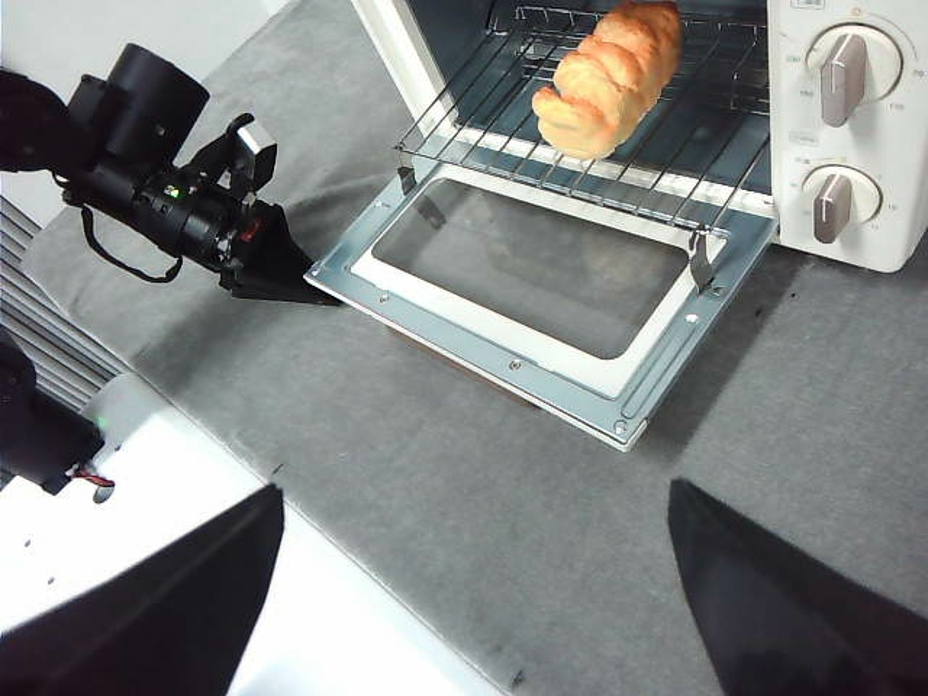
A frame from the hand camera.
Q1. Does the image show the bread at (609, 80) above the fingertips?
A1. yes

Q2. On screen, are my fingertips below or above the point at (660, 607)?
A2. above

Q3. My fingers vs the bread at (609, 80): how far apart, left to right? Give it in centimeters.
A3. right 7.6

